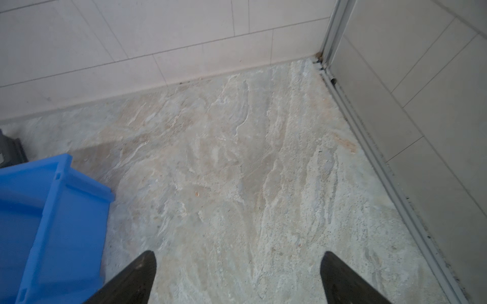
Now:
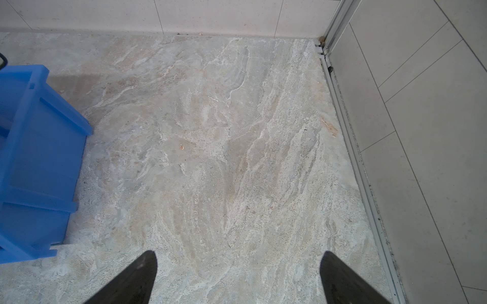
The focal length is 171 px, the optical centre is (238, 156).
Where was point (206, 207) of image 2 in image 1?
[230, 256]
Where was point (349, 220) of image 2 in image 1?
[393, 248]
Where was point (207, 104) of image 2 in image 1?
[216, 145]
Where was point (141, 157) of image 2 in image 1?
[159, 211]
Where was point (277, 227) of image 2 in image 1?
[310, 268]
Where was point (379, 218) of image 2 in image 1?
[428, 236]
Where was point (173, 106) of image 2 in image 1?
[184, 154]
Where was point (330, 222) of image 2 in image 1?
[370, 252]
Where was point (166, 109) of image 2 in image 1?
[178, 158]
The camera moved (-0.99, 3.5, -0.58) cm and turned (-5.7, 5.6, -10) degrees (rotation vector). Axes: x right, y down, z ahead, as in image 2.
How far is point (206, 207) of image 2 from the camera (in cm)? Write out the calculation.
Same point in image 1: (230, 256)
Lens distortion: small, but non-square pixels can throw off triangulation
Estimated depth ~ 29.8 cm
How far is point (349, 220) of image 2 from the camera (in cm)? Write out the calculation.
Same point in image 1: (393, 248)
Lens distortion: small, but non-square pixels can throw off triangulation
Estimated depth ~ 30.6 cm
